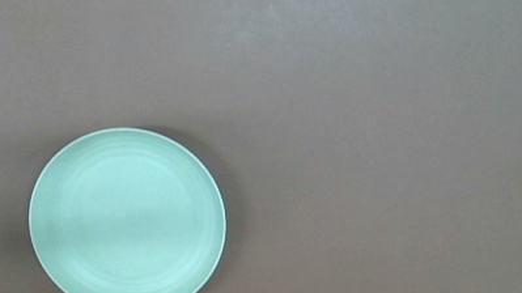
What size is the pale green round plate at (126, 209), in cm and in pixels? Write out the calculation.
Physical size ≈ 22.2 cm
Edges: (58, 153), (196, 291)
Size in pixels = √((196 − 58)² + (291 − 153)²) = 195 px
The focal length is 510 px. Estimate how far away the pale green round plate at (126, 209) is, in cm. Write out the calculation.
Depth = focal length × physical size ÷ size in pixels = 510 × 22.2 ÷ 195 = 58.1 cm
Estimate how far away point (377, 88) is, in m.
0.556
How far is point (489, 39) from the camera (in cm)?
54.1
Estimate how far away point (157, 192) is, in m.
0.584
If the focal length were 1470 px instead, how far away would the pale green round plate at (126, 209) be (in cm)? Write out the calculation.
Depth = focal length × physical size ÷ size in pixels = 1470 × 22.2 ÷ 195 = 167.4 cm
